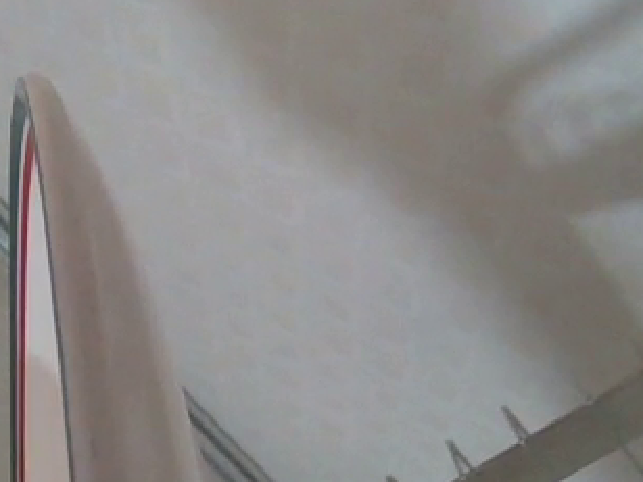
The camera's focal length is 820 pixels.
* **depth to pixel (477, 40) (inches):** 17.8
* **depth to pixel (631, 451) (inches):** 24.7
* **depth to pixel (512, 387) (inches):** 25.0
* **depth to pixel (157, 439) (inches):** 2.7
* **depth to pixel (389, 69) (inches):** 19.1
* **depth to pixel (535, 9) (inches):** 16.8
